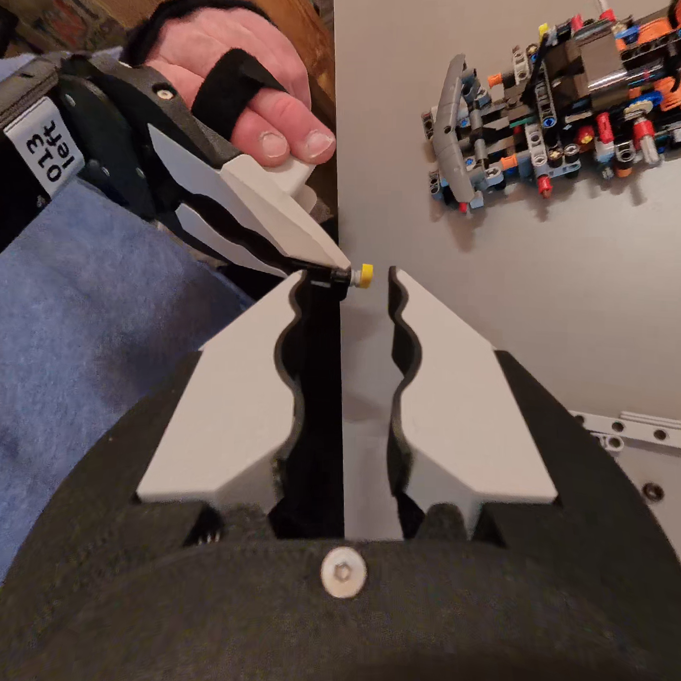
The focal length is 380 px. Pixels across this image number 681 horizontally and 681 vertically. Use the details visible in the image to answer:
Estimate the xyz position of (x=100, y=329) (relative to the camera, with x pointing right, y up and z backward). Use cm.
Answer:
(-16.7, 1.0, -26.8)

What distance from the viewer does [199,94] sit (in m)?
0.156

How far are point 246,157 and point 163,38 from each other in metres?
0.088

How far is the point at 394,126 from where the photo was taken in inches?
11.84

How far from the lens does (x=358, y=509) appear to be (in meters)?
0.259

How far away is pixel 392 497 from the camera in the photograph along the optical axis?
0.249 meters

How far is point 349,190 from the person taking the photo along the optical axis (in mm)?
314

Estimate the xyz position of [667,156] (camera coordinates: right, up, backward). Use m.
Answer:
(0.179, 0.103, -0.197)

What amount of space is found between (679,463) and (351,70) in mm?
383

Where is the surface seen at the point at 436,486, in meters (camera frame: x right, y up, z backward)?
(0.017, -0.025, -0.070)

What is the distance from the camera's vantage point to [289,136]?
169 millimetres

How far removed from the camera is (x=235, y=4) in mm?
189

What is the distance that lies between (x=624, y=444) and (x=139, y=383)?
29.3 cm

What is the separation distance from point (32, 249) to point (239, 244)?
17.8 centimetres

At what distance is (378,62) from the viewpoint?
323mm

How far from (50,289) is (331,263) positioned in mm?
211

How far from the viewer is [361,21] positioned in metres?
0.344

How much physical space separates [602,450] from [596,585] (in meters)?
0.025
